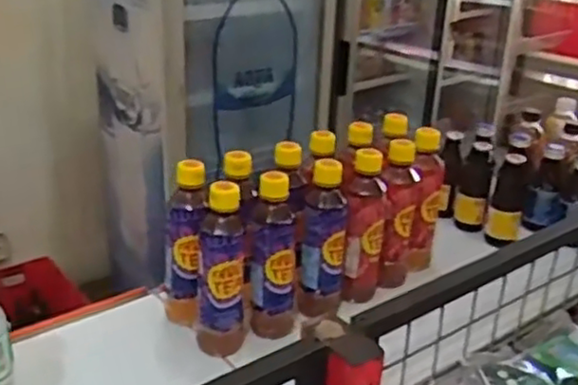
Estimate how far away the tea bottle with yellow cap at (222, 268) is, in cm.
76.3
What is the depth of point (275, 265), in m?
0.769
